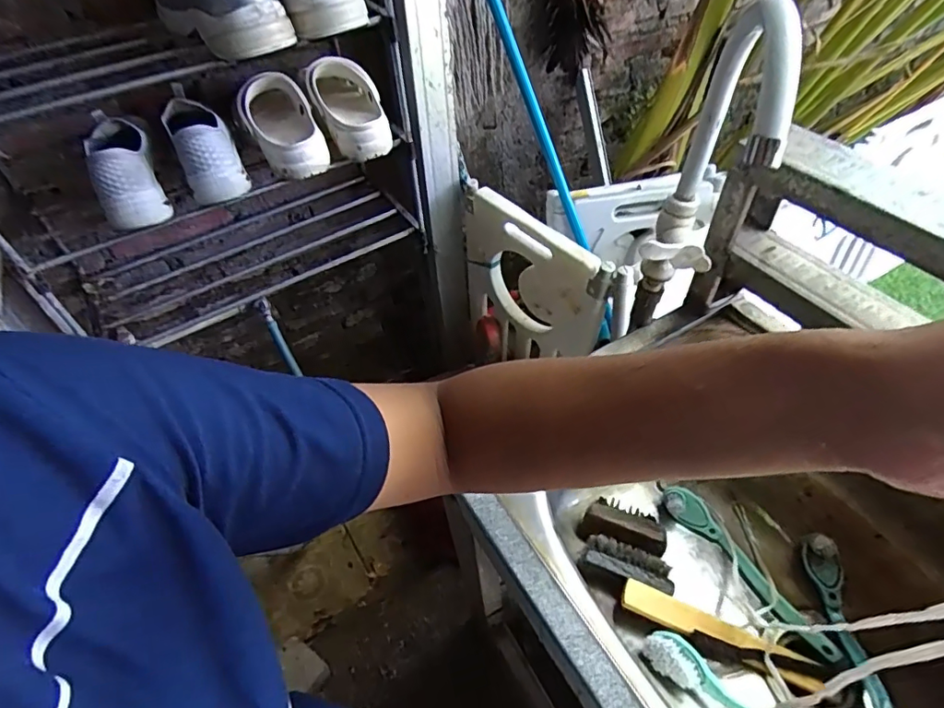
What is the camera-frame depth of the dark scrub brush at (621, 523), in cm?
63.1
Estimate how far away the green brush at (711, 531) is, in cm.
60.3
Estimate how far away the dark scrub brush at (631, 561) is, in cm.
59.9
